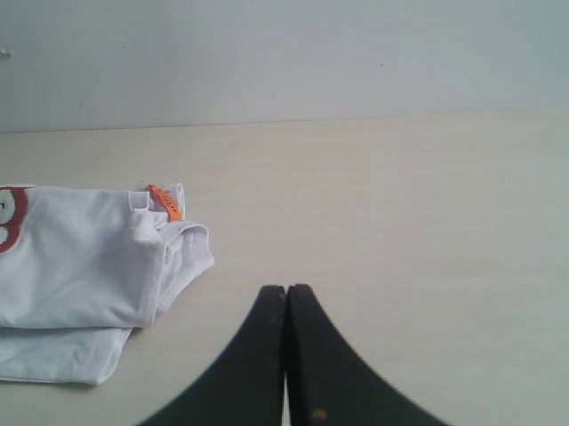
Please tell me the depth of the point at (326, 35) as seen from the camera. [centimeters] Approx. 59.8 centimeters.
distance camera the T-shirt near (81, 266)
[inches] Approx. 15.1 inches.
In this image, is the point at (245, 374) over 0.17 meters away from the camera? No.
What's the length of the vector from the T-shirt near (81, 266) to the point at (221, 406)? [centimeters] Approx. 36.2 centimeters.
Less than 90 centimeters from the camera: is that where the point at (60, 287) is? Yes.
